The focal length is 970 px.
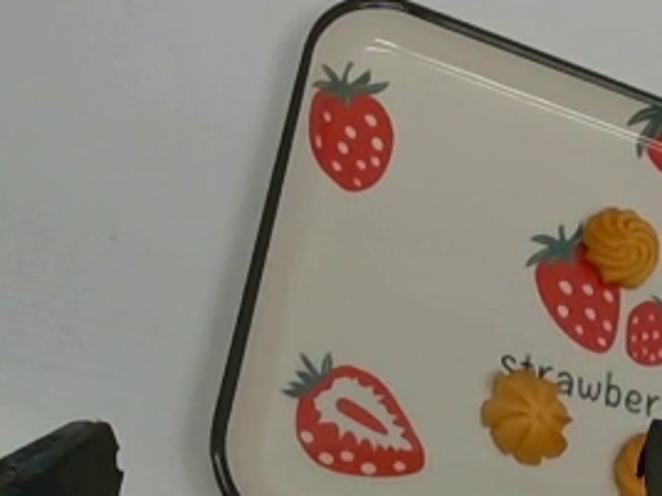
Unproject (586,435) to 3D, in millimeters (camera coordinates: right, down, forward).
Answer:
(119, 87, 435)

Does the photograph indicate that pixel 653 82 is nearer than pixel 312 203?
No

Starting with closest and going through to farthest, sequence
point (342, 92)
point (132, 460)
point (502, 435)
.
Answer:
point (132, 460)
point (502, 435)
point (342, 92)

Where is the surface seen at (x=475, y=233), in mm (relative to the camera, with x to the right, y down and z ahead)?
(69, -7, 456)

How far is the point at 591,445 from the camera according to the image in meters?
0.434

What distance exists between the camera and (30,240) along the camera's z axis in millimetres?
403

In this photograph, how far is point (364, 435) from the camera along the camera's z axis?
408mm

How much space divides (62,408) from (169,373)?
4.3cm

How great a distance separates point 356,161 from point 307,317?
0.261ft

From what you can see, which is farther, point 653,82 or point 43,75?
point 653,82

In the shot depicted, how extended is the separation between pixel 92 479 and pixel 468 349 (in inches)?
12.18

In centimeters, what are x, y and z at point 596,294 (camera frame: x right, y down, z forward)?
(13.0, 2.3, 46.3)

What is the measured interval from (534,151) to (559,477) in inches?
6.35

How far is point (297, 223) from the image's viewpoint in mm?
433

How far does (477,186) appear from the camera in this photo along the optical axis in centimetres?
46.4

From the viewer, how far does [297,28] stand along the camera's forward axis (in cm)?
47.0

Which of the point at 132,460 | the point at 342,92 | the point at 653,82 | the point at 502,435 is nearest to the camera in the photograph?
the point at 132,460

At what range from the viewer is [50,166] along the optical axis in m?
0.415

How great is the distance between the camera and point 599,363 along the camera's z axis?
450 mm

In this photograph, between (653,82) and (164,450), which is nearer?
(164,450)

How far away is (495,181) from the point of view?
46.8 cm

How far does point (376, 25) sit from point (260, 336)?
0.166 m

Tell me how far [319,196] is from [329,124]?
0.118ft
